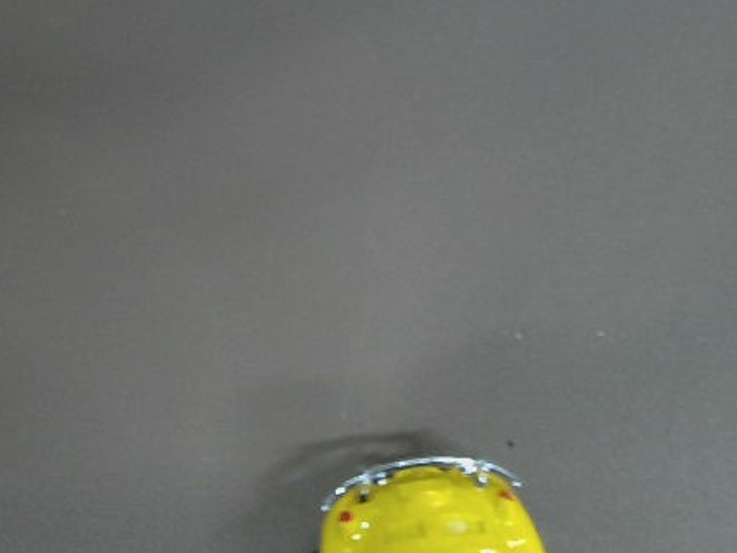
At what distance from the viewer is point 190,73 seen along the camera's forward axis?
20.2 cm

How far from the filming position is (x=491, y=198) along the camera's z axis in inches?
7.80

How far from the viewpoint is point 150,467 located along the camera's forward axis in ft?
0.62

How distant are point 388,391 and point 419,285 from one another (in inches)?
1.06

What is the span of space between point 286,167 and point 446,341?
58 mm

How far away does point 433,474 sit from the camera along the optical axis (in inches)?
6.06

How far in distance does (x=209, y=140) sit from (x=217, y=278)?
0.04 m

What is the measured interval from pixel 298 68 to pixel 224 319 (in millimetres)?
66

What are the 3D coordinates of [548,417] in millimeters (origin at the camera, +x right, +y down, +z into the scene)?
(43, 34, 190)

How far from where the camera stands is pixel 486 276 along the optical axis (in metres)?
0.20

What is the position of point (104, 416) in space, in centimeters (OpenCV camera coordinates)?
(-6.2, 3.3, 19.0)

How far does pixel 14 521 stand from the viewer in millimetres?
186

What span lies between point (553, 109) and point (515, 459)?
88 millimetres

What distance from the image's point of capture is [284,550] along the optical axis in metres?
0.19

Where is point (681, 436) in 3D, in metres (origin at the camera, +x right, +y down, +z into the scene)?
(0.075, 0.038, 0.190)

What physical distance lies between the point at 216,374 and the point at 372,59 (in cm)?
8.8

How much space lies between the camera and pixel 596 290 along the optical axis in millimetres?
195

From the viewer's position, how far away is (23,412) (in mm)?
190
